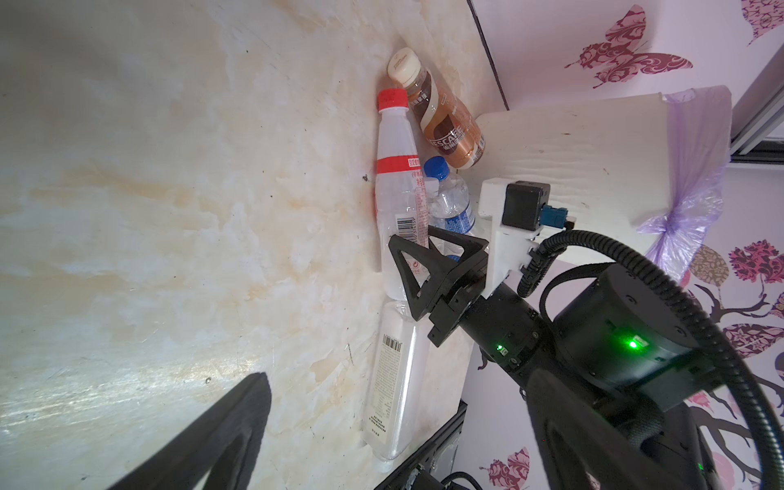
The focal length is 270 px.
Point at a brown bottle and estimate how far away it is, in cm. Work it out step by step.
Pixel: (447, 125)
Endpoints: (390, 60), (478, 159)
Size in pixels = sqrt((478 - 390)**2 + (159 - 60)**2) = 132 px
Physical size ~ 15.9 cm
Depth = focal length * physical size / size in pixels = 270 * 15.9 / 132 = 32.5 cm
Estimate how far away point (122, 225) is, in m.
0.147
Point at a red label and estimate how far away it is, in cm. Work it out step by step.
Pixel: (393, 164)
Endpoints: (377, 166), (419, 161)
Size in pixels = sqrt((419 - 377)**2 + (166 - 161)**2) = 42 px
Physical size ~ 4.4 cm
Depth = focal length * physical size / size in pixels = 270 * 4.4 / 42 = 28.3 cm
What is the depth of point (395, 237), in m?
0.283
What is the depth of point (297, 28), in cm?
20.4
